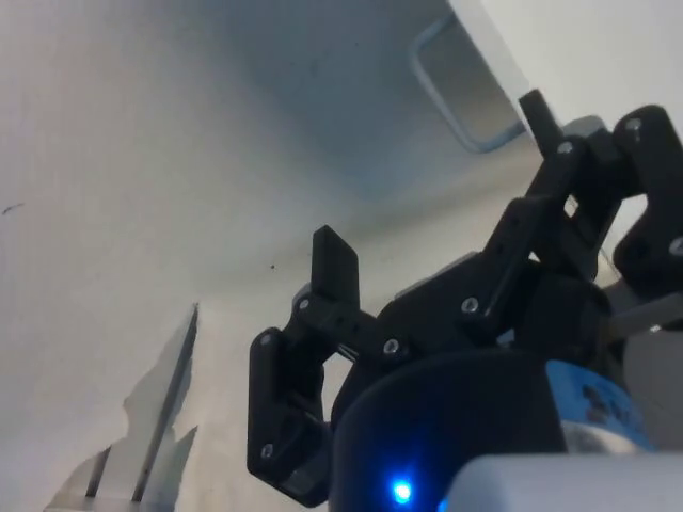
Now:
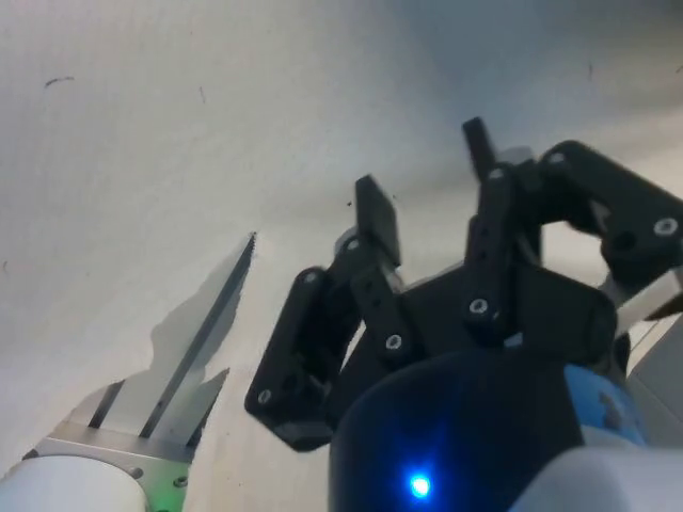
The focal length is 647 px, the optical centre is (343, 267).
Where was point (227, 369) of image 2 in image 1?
[196, 427]
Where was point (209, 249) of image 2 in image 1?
[160, 323]
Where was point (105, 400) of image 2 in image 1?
[96, 469]
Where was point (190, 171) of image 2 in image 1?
[131, 261]
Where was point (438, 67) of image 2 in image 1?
[321, 145]
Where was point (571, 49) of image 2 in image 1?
[433, 111]
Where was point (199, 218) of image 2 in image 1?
[146, 298]
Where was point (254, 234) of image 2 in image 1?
[197, 304]
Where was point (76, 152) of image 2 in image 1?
[35, 260]
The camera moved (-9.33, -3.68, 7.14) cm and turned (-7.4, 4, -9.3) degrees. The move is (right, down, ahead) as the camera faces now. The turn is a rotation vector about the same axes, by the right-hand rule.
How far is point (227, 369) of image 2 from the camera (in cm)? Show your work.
Same point in image 1: (196, 427)
Lens distortion: small
Corrected for the turn = (196, 427) rotated by (7.4, -4, 9.3) degrees = (134, 314)
Parallax in x = 134 − 227 = -93 px
Pixels from centre = 134 − 343 = -209 px
Depth = (focal length × move right − pixels from centre × move ahead) ÷ parallax = (647 × (-9.33) − (-209) × 7.14) ÷ (-93) = (-6036.51 − (-1492.26)) ÷ (-93) = -4544.25 ÷ (-93) = 48.9 cm
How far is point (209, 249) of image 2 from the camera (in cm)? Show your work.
Same point in image 1: (160, 323)
Lens distortion: small
Corrected for the turn = (160, 323) rotated by (7.4, -4, 9.3) degrees = (110, 205)
Parallax in x = 110 − 209 = -99 px
Pixels from centre = 110 − 343 = -233 px
Depth = (focal length × move right − pixels from centre × move ahead) ÷ parallax = (647 × (-9.33) − (-233) × 7.14) ÷ (-99) = (-6036.51 − (-1663.62)) ÷ (-99) = -4372.89 ÷ (-99) = 44.2 cm
